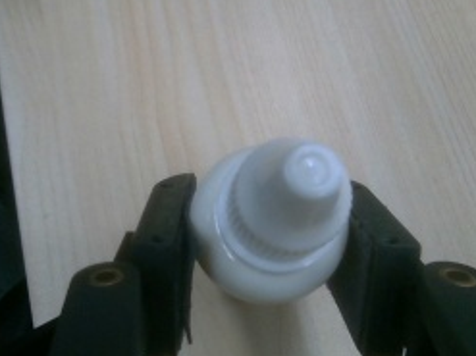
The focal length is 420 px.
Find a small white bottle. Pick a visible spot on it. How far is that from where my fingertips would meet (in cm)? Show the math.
Where the fingertips would meet: at (250, 203), depth: about 11.2 cm
Small white bottle: at (270, 210), depth: about 7.2 cm
Forward = object depth - fingertip depth = 7.2 - 11.2 = -4.0 cm
Right of the fingertips: about 0.0 cm
Down from the fingertips: about -0.1 cm
Distance = sqrt(forward^2 + right^2 + down^2) = sqrt((-4.0)^2 + 0.0^2 + (-0.1)^2) = 4.0 cm
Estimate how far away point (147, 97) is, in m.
0.141
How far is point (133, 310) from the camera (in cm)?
6.1
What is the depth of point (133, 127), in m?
0.138
